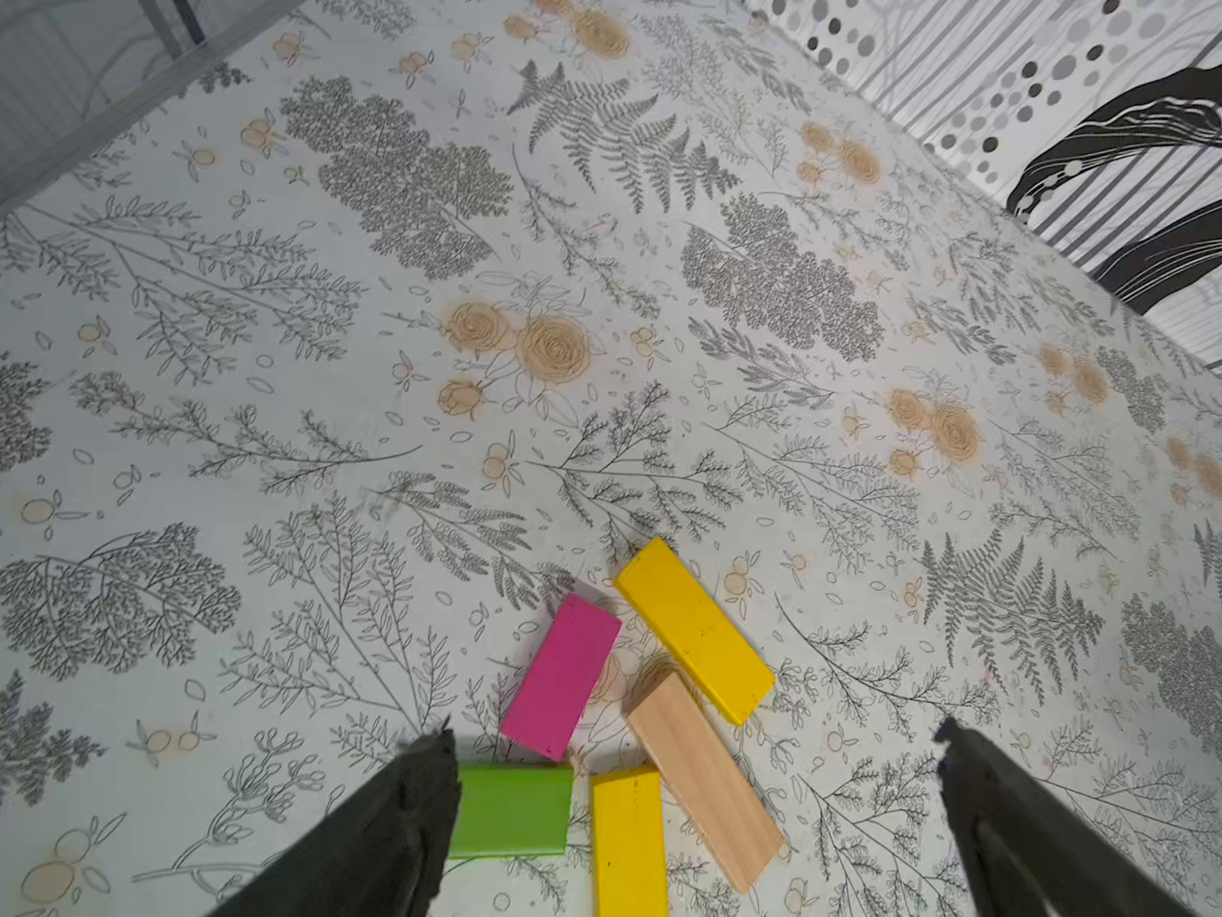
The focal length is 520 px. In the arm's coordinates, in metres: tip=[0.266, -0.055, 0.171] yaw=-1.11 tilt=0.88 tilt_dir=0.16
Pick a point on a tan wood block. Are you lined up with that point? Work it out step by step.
Tan wood block: at (703, 782)
Spot straight below the gripper: (570, 701)
Gap right in the image ≈ 0.064 m
Gap up in the image ≈ -0.034 m
Image right, in the arm's axes = (cos(yaw), sin(yaw)) = (cos(-1.11), sin(-1.11)) = (0.445, -0.896)
Image up, in the arm's axes = (-sin(yaw), cos(yaw)) = (0.896, 0.445)
Move = gap right · image right + gap up · image up = 0.064 · (0.445, -0.896) + (-0.034) · (0.896, 0.445) = (-0.002, -0.072) m
New position = tip + move = (0.266, -0.055) + (-0.002, -0.072) = (0.264, -0.127) m
Length of the move = √((-0.002)² + (-0.072)²) = 0.072 m
Lined up (within 0.02 m)? 0.072 ≥ 0.02, so no
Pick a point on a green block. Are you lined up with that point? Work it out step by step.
Green block: at (511, 811)
Spot straight below the gripper: (570, 701)
Gap right in the image ≈ -0.021 m
Gap up in the image ≈ -0.039 m
Image right, in the arm's axes = (cos(yaw), sin(yaw)) = (cos(-1.11), sin(-1.11)) = (0.445, -0.896)
Image up, in the arm's axes = (-sin(yaw), cos(yaw)) = (0.896, 0.445)
Move = gap right · image right + gap up · image up = -0.021 · (0.445, -0.896) + (-0.039) · (0.896, 0.445) = (-0.044, 0.001) m
New position = tip + move = (0.266, -0.055) + (-0.044, 0.001) = (0.222, -0.054) m
Length of the move = √((-0.044)² + 0.001²) = 0.044 m
Lined up (within 0.02 m)? 0.044 ≥ 0.02, so no
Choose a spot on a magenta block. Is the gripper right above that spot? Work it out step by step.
Magenta block: at (561, 675)
Spot straight below the gripper: (570, 701)
Gap right in the image ≈ -0.005 m
Gap up in the image ≈ 0.010 m
Image right, in the arm's axes = (cos(yaw), sin(yaw)) = (cos(-1.11), sin(-1.11)) = (0.445, -0.896)
Image up, in the arm's axes = (-sin(yaw), cos(yaw)) = (0.896, 0.445)
Move = gap right · image right + gap up · image up = -0.005 · (0.445, -0.896) + 0.010 · (0.896, 0.445) = (0.007, 0.009) m
New position = tip + move = (0.266, -0.055) + (0.007, 0.009) = (0.273, -0.046) m
Length of the move = √(0.007² + 0.009²) = 0.011 m
Lined up (within 0.02 m)? 0.011 < 0.02, so yes
